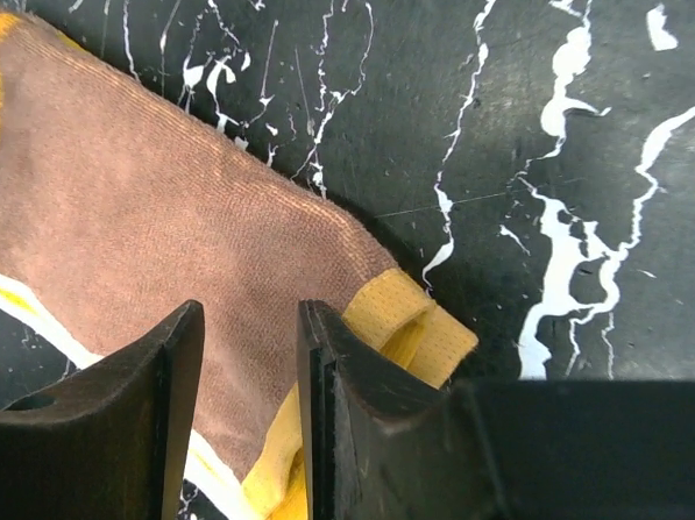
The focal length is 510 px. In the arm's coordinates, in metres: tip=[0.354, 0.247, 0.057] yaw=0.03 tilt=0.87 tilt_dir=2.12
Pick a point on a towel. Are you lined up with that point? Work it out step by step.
Towel: pixel (96, 212)
Where the gripper would land if it went straight down: (296, 288)
Error right in the picture ≈ -0.094 m
Error up in the picture ≈ 0.023 m
Picture right, in the arm's axes = (cos(yaw), sin(yaw)) = (cos(0.03), sin(0.03)) = (1.000, 0.030)
Picture up, in the arm's axes = (-sin(yaw), cos(yaw)) = (-0.030, 1.000)
Move = error right * picture right + error up * picture up = -0.094 * (1.000, 0.030) + 0.023 * (-0.030, 1.000) = (-0.095, 0.020) m
New position = tip + move = (0.354, 0.247) + (-0.095, 0.020) = (0.259, 0.267) m
Distance to move = sqrt((-0.095)^2 + 0.020^2) = 0.097 m
Lined up (within 0.02 m)? 0.097 >= 0.02, so no
